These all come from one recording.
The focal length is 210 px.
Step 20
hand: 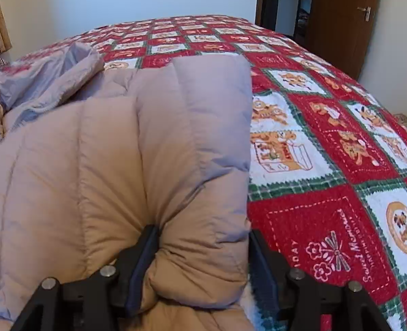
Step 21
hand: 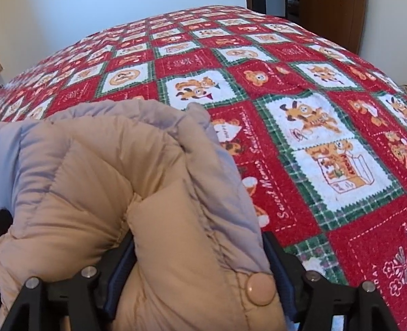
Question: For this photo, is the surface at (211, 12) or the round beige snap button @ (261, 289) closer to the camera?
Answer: The round beige snap button @ (261, 289), by the look of it.

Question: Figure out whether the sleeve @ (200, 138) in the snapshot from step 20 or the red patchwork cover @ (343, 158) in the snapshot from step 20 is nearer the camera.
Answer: The sleeve is closer.

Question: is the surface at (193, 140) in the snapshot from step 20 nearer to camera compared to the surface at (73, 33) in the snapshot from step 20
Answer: yes

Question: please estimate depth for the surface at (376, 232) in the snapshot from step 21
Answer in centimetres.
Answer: That's 10.0 cm.

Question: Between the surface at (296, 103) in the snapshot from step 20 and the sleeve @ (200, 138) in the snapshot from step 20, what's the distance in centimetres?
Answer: Estimated: 18.2 cm.

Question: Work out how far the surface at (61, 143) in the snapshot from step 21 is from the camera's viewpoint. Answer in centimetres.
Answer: The depth is 10.1 cm.

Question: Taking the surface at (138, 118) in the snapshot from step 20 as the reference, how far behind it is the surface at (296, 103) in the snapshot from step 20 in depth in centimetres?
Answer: My estimate is 10.6 cm.

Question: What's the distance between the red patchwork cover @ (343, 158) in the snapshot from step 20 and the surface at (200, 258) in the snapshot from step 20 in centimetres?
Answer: 16.1 cm

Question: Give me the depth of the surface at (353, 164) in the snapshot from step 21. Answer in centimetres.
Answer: It's 13.8 cm away.

